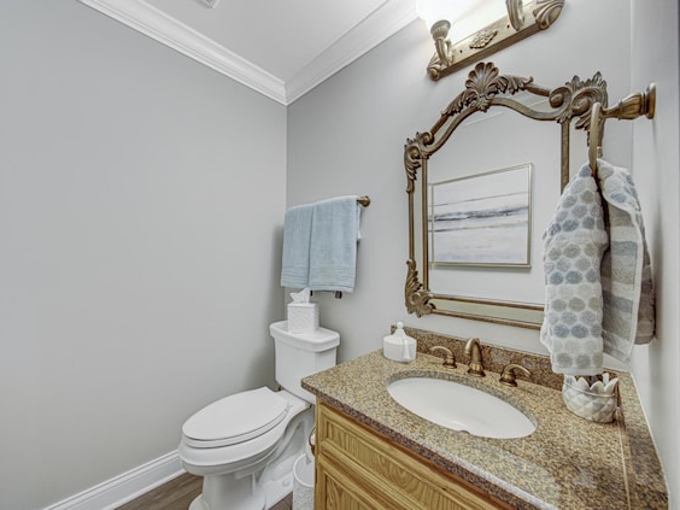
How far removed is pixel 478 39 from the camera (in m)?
1.07

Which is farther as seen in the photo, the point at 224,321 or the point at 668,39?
the point at 224,321

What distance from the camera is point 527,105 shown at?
966 mm

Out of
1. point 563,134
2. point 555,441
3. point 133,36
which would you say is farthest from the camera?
point 133,36

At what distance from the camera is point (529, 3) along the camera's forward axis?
3.17ft

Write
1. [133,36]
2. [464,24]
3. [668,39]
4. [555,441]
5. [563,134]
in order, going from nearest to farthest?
1. [668,39]
2. [555,441]
3. [563,134]
4. [464,24]
5. [133,36]

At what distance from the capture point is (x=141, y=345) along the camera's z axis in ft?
4.68

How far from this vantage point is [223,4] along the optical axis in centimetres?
134

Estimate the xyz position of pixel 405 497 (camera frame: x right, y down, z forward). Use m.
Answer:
(0.16, 0.60, 0.70)

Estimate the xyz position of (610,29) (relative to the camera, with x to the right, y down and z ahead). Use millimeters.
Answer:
(804, -669, 828)

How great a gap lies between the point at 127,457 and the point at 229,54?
2.23m

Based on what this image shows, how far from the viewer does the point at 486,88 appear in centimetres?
105

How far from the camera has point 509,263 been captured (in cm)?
100

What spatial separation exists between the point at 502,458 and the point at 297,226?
142 cm

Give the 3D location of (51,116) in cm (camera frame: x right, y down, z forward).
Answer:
(-122, -59, 119)

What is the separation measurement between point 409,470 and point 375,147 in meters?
1.32

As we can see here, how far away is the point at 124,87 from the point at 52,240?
79 centimetres

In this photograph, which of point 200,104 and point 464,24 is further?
point 200,104

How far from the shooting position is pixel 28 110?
1146mm

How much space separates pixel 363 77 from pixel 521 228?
1126 millimetres

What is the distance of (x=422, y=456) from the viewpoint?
650 millimetres

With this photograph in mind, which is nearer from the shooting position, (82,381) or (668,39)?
(668,39)

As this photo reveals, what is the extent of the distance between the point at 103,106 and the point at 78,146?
0.22 meters
